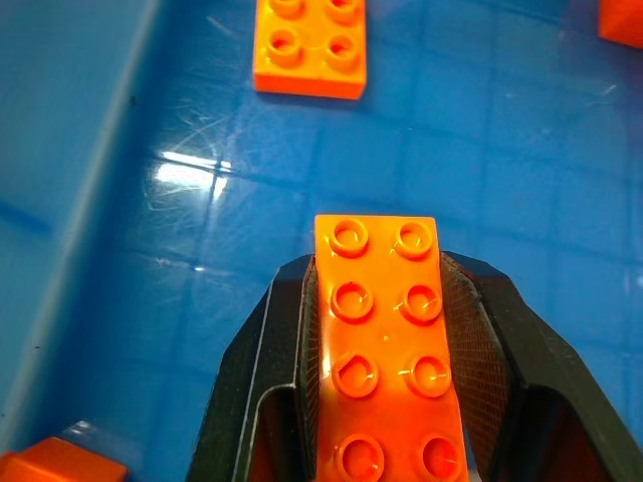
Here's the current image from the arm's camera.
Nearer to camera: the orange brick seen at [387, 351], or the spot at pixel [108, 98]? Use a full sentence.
Of the orange brick seen at [387, 351] and the spot at pixel [108, 98], the camera is closer to the orange brick seen at [387, 351].
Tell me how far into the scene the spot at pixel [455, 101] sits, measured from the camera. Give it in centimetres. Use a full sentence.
Measured from the camera, the spot at pixel [455, 101] is 13cm away.
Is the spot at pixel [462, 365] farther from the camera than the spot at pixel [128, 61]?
no
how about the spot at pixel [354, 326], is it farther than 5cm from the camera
yes
